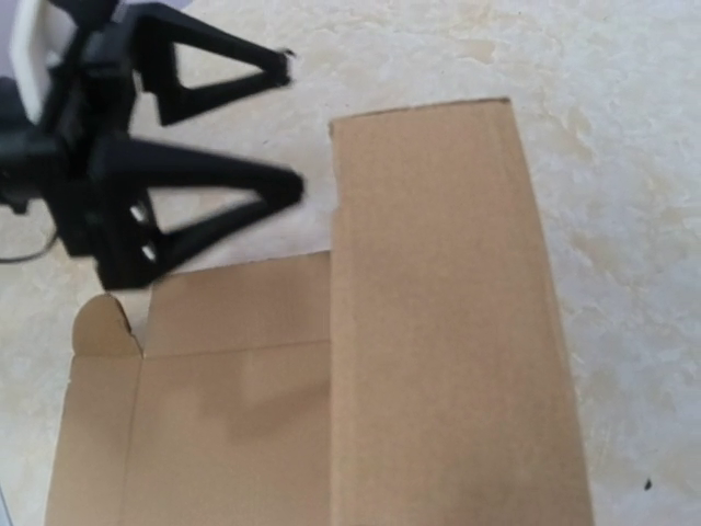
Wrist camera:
* **depth at pixel (612,212):** 0.338 metres
* **depth of pixel (59,323):** 0.426 metres
* **depth separation pixel (312,429) to pixel (41,205):** 0.180 metres
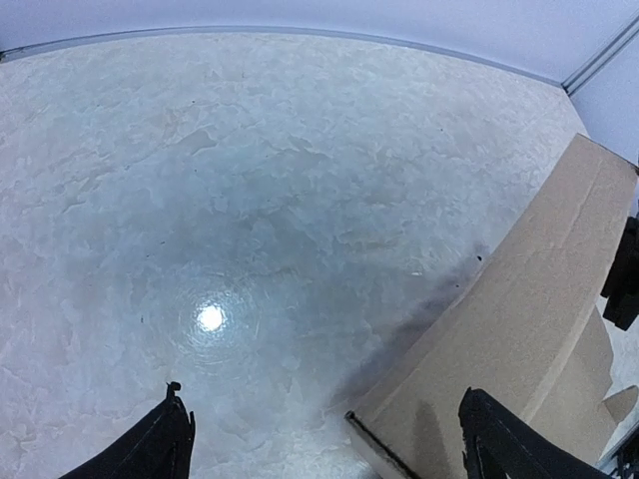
* **depth at pixel (261,149):** 0.366 metres
* **depth of pixel (605,178):** 0.182 metres
* **depth separation pixel (326,383) to pixel (304,218):** 0.051 metres
